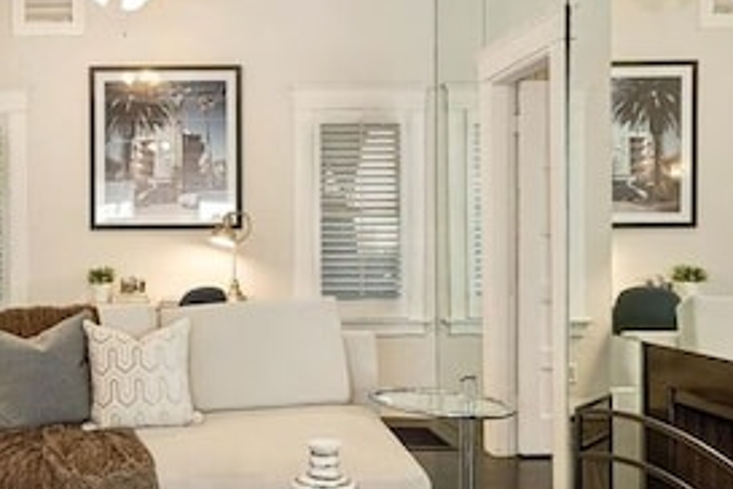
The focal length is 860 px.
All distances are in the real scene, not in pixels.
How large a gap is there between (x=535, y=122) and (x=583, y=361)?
186cm

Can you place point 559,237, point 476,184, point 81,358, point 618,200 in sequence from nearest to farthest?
point 618,200
point 81,358
point 559,237
point 476,184

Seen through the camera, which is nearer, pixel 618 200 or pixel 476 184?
pixel 618 200

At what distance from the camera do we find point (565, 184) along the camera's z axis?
4.10m

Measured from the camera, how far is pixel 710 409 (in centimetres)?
249

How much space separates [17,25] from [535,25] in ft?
10.9

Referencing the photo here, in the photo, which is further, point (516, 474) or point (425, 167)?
point (425, 167)

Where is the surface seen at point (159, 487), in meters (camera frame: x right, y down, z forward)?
(-0.71, 0.83, 2.85)

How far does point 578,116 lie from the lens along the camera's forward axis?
407cm

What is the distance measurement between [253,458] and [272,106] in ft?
10.9

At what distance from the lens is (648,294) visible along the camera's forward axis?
2746mm

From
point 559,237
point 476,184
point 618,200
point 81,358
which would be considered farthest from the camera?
point 476,184

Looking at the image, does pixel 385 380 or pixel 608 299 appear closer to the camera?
pixel 608 299

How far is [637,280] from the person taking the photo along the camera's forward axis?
277cm

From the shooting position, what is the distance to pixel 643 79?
2.69 meters

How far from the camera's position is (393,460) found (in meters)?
3.08

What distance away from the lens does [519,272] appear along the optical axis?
5047 mm

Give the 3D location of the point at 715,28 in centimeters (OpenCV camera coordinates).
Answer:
(87, -56, 244)

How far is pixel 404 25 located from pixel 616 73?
343cm

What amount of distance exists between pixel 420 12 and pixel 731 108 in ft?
12.8

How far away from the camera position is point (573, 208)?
407 centimetres

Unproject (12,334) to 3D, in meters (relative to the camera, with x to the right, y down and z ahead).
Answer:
(-1.53, 0.39, 3.49)

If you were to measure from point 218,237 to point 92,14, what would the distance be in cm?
174
